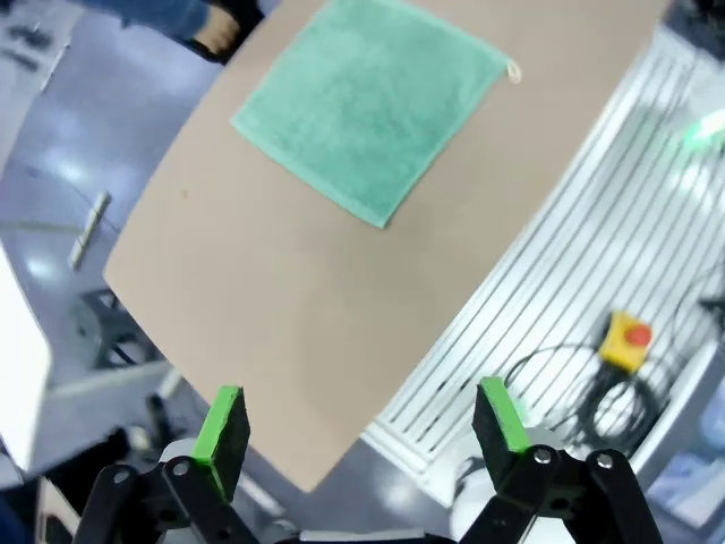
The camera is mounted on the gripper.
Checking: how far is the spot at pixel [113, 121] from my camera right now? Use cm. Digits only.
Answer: 193.6
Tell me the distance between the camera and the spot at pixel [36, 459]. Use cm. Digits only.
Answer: 220.9
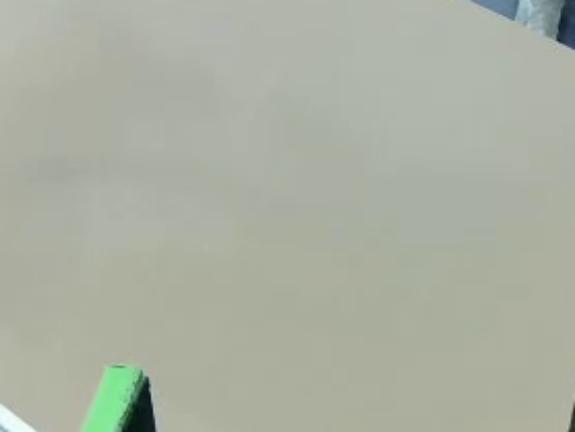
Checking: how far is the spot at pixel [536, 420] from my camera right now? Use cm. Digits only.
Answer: 61.3
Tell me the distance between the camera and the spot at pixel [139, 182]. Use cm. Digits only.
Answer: 72.1
